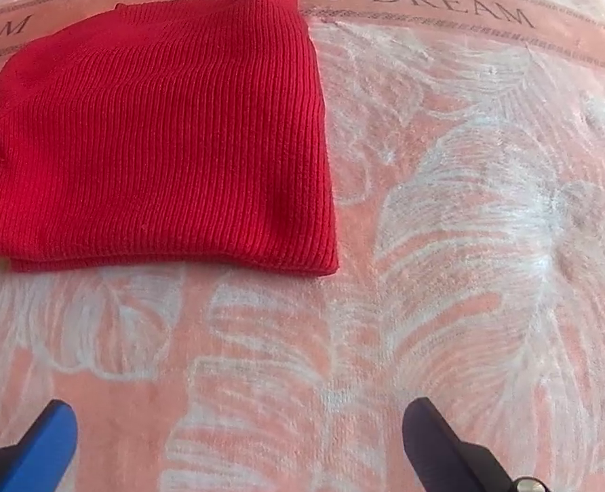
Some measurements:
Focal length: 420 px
the surface at [361, 17] vs the surface at [82, 201] nearer camera = surface at [82, 201]
further back: the surface at [355, 476] or the surface at [165, 326] = surface at [165, 326]
3D dist the surface at [355, 476] to the surface at [82, 201] (metres) = 0.216
the surface at [167, 288] camera depth (metres) = 0.224
the surface at [131, 143] depth from viewpoint (metres) = 0.232
the surface at [294, 5] distance from viewpoint (metres) = 0.313
the surface at [165, 326]–the surface at [167, 288] distance (metres) = 0.022
